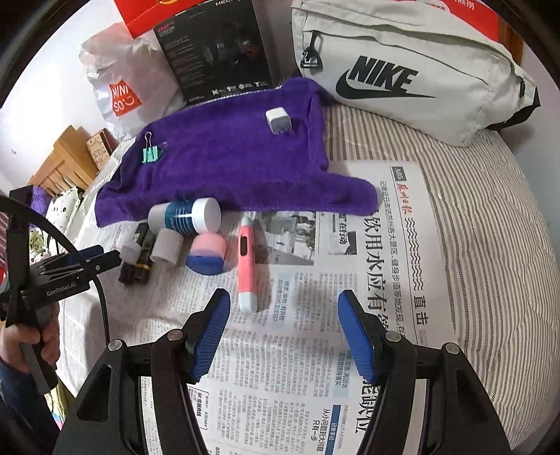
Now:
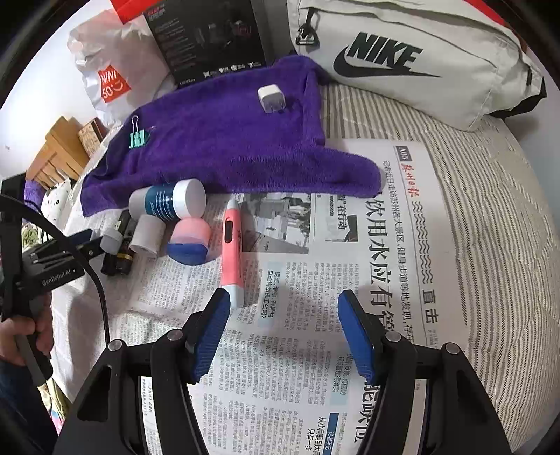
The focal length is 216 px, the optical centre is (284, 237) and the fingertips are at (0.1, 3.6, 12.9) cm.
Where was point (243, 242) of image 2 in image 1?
[256, 255]
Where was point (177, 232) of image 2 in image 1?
[196, 245]
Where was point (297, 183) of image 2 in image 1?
[303, 203]
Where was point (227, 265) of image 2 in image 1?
[243, 275]
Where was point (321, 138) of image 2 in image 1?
[325, 163]
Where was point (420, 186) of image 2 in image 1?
[413, 204]
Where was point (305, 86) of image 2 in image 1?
[309, 110]
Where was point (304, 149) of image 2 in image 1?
[310, 174]
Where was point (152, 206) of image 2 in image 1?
[171, 221]
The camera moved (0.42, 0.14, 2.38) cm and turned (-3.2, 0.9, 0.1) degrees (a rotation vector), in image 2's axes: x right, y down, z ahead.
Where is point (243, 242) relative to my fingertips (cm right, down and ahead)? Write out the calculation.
Same point in image 1: (256, 255)
Lens distortion: small
With the camera's turn undone = (256, 255) rotated by (3.2, -0.9, -0.1) degrees = (253, 243)
Parallax in x = 253 - 243 = 10 px
Pixels from centre = 253 - 284 = -31 px
Depth = (focal length · move right - pixels from centre · move ahead) / parallax = (216 · 0.42 - (-31) · 2.38) / 10 = (90.72 - (-73.78)) / 10 = 164.5 / 10 = 16.4 cm
Right of the camera = (x - centre x) · depth / focal length = (243 - 284) · 16.4 / 216 = -3.1 cm
Down from the camera = (y - centre y) · depth / focal length = (242 - 237) · 16.4 / 216 = 0.4 cm
From the fingertips = (right, down, depth) - fingertips = (-3.1, 0.4, 16.4) - (0.1, 3.6, 12.9) = (-3.2, -3.2, 3.5) cm
Would the fingertips close on that exact spot? no
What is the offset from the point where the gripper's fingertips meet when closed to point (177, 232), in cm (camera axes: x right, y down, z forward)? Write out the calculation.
Same point in image 1: (196, 245)
Lens distortion: too large to triangulate
Depth ≈ 16.3 cm
Right of the camera ≈ -8.8 cm
Down from the camera ≈ -0.4 cm
From the fingertips = (right, down, depth) - fingertips = (-8.8, -0.4, 16.3) - (0.1, 3.6, 12.9) = (-8.9, -4.0, 3.4) cm
Would the fingertips close on that exact spot? no
